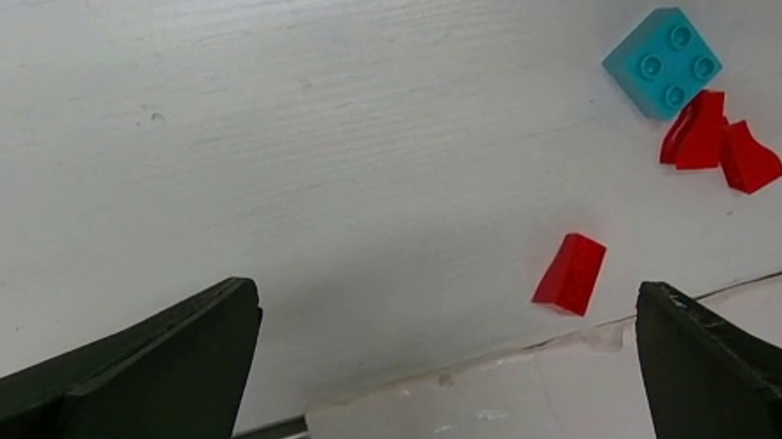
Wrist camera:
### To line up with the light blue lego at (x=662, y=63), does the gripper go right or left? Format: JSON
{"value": "right"}

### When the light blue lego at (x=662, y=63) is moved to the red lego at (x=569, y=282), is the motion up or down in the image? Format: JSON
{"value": "down"}

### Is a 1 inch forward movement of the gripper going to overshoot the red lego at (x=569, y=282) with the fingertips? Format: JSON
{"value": false}

